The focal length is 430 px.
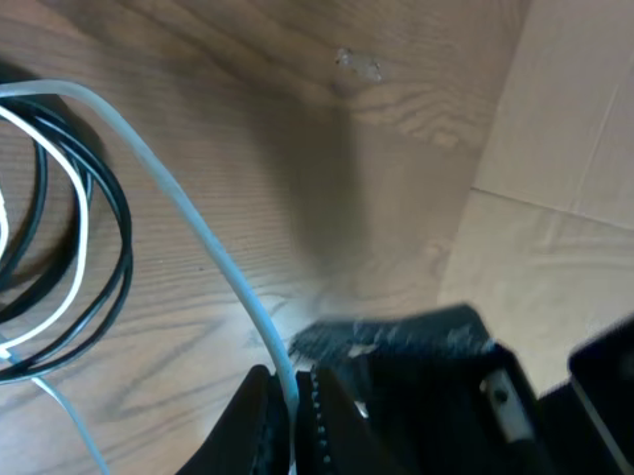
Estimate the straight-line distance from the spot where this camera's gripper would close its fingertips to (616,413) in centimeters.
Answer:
10.9

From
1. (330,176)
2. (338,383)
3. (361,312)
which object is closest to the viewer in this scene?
(338,383)

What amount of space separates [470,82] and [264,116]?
44.7 cm

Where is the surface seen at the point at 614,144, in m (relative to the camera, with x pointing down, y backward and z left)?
(-0.146, -0.693, -0.464)

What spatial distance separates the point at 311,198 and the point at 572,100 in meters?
0.563

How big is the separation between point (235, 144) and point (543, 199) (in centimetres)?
63.6

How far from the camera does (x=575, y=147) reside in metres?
0.721

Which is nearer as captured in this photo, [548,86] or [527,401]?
[527,401]

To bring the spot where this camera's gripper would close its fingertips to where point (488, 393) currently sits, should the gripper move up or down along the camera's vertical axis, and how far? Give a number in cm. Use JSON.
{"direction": "down", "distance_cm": 2.7}

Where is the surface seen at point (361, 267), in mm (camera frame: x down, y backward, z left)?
(37, -536, -54)

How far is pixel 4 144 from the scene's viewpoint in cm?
17.9

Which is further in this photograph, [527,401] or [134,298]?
[134,298]

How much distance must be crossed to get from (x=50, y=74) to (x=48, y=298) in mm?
114

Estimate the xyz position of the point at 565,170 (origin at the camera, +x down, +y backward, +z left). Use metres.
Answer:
(-0.110, -0.731, -0.411)

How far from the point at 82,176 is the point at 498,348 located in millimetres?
207

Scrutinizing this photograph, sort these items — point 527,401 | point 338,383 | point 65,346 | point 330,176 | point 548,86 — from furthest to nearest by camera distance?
point 548,86, point 330,176, point 65,346, point 527,401, point 338,383

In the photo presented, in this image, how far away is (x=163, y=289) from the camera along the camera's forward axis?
283 mm

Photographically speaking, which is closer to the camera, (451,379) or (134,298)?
(451,379)

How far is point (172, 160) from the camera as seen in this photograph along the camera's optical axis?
0.255m

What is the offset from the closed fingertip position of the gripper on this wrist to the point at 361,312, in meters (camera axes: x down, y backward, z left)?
(0.067, -0.490, -0.065)

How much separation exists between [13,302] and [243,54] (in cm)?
19.6

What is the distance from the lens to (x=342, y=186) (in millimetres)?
435

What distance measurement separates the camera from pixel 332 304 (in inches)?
19.82

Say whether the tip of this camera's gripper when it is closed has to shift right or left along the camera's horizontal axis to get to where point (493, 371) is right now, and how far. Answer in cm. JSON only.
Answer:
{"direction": "right", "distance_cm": 7.6}

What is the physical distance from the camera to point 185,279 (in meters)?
0.298

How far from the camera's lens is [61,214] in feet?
0.690

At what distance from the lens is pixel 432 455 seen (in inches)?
6.51
